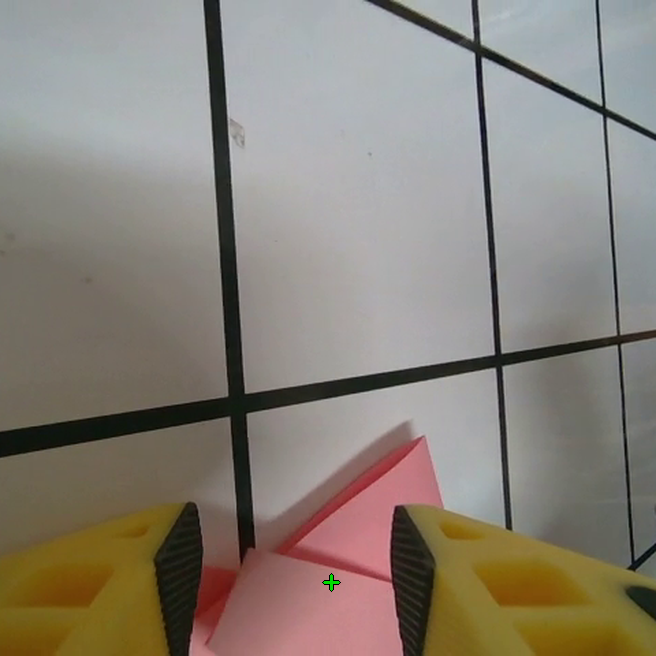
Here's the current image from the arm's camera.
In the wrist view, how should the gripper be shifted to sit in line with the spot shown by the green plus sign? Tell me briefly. 8 mm to the right and 30 mm down, roughly.
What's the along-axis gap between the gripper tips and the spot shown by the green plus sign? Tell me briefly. It's 13 mm.
